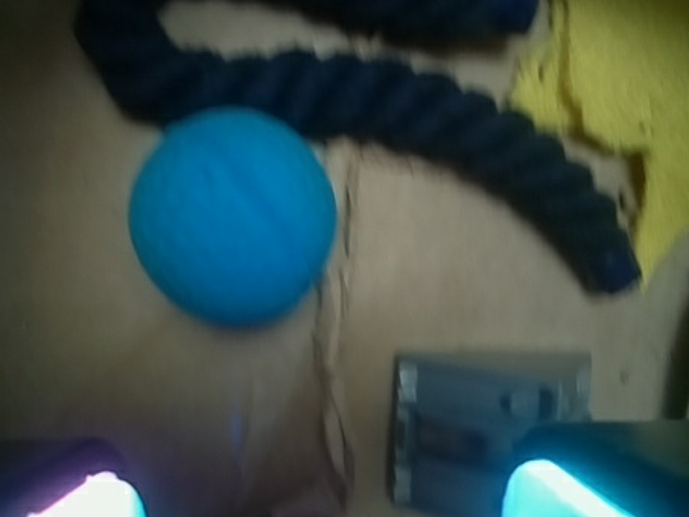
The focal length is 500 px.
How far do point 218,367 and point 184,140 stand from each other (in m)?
0.073

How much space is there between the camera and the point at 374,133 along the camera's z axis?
0.154 meters

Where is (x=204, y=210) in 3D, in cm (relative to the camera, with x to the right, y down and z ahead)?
(-3.2, -1.1, 11.3)

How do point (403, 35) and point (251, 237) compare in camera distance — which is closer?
point (251, 237)

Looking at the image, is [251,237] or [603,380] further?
[603,380]

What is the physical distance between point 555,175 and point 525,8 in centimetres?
5.1

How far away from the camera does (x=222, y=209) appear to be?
11.3cm

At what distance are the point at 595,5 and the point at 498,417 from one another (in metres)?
0.137

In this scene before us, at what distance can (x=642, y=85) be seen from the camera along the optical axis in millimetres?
170

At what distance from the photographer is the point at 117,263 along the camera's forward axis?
150mm

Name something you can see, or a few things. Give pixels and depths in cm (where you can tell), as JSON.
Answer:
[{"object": "blue ball", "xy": [233, 216], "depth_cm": 11.4}, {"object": "dark navy rope", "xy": [362, 75]}, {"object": "grey metal plate", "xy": [492, 432], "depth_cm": 15.0}]

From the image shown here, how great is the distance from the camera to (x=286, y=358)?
0.520ft

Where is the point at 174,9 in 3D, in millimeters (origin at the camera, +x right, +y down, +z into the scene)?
(-53, -78, 156)

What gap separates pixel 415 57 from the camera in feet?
0.560

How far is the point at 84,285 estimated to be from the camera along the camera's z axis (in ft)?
0.483

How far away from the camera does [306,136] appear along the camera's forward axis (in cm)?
15.6

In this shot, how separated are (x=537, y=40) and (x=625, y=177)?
57 mm
